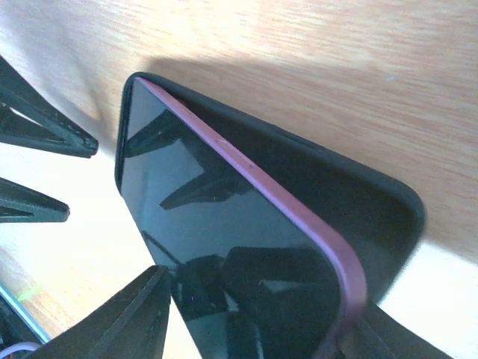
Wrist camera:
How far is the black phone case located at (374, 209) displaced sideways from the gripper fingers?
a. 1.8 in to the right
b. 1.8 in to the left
a.

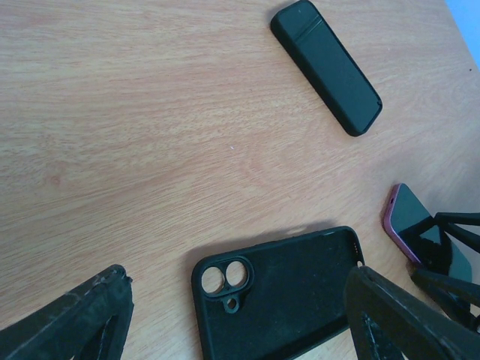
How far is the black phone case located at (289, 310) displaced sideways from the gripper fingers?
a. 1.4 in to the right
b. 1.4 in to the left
a.

